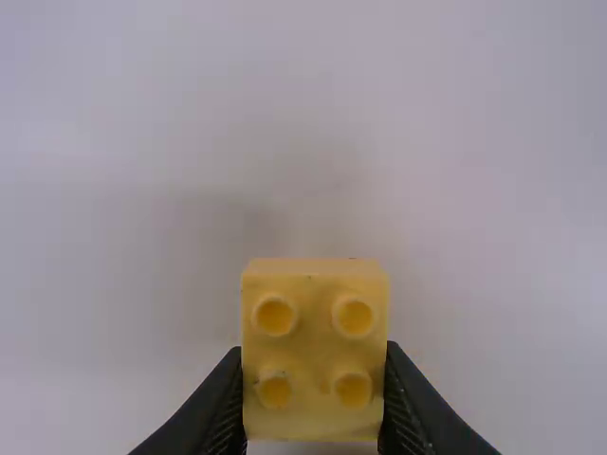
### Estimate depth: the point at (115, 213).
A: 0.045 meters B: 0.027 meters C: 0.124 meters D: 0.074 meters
C

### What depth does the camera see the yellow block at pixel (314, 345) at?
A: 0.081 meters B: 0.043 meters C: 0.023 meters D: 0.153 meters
A

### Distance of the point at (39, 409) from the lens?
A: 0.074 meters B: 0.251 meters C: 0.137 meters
C

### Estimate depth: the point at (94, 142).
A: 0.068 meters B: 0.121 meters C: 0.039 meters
B

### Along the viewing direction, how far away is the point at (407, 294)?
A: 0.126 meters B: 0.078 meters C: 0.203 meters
A

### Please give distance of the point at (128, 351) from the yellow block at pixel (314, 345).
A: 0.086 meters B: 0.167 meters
A

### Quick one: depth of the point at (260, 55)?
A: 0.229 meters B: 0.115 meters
B

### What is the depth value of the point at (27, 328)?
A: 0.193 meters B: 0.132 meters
B

